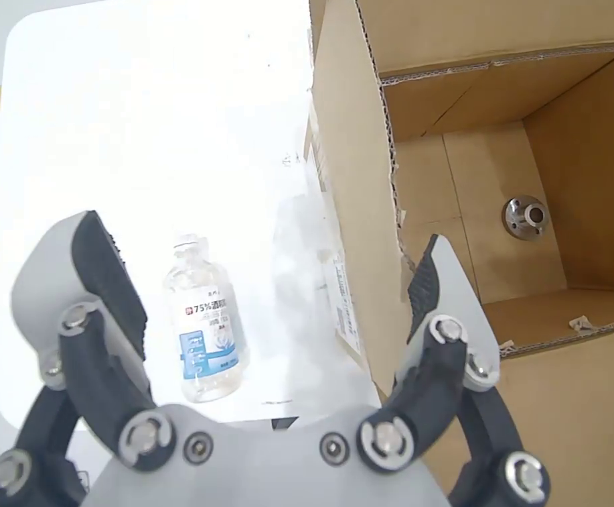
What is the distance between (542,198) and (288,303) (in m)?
0.346

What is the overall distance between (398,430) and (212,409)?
0.384 metres

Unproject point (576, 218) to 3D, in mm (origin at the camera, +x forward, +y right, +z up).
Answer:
(383, 308, 39)

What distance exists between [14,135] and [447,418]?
1.901 feet

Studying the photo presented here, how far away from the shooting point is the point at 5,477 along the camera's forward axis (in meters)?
0.058

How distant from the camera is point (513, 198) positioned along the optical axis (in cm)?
41.2

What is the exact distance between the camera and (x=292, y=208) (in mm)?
413

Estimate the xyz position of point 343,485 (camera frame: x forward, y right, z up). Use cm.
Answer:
(5.9, 0.6, -4.0)

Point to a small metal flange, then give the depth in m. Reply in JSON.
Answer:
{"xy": [525, 216], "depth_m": 0.405}

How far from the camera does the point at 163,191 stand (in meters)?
0.400

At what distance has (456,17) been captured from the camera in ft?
0.789

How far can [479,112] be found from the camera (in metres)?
0.366

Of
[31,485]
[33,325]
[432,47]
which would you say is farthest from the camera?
[432,47]

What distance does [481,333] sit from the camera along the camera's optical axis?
97mm

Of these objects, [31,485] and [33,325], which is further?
[33,325]

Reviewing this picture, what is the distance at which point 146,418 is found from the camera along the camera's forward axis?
6.0 cm

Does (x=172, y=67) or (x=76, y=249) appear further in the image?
(x=172, y=67)

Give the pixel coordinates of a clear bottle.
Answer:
(204, 334)

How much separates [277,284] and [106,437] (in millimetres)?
344
